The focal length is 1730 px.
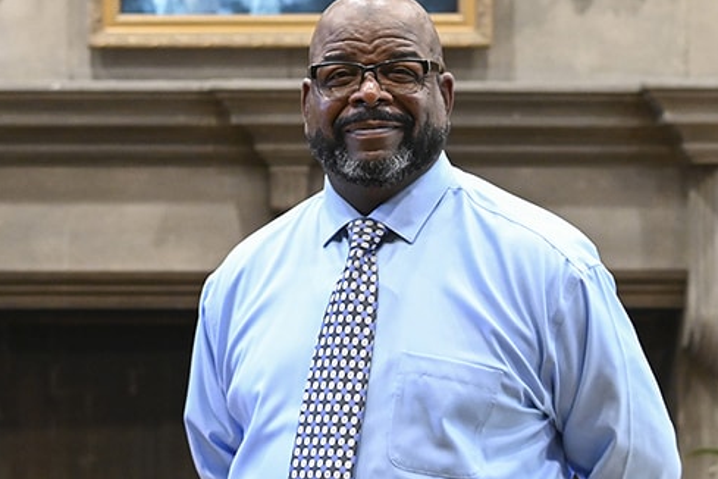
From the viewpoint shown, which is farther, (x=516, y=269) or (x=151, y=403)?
(x=151, y=403)

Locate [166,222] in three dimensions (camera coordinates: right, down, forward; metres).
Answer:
(-0.51, -0.05, 4.58)

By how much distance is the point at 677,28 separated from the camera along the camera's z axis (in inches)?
183

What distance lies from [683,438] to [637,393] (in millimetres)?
2831

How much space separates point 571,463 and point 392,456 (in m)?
0.27

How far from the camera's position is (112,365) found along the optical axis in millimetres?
4945

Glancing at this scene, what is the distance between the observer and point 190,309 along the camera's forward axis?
15.6 ft

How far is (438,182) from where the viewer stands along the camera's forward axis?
6.65 ft

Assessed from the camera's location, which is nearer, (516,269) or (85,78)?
(516,269)

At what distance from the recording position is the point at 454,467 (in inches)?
73.8

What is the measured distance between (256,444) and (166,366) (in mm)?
3009

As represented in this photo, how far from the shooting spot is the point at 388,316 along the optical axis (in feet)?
6.37

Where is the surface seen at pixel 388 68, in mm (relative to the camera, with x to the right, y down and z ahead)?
(33, -195, 1982)

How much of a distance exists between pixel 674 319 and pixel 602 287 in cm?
290

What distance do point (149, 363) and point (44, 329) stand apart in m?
0.32

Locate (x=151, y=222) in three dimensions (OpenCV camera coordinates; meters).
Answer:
(-0.55, -0.05, 4.58)

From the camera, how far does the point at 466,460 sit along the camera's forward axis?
1.88 meters

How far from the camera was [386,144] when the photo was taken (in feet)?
6.47

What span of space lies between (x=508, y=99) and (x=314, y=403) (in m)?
2.68

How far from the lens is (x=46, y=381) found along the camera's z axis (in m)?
4.92
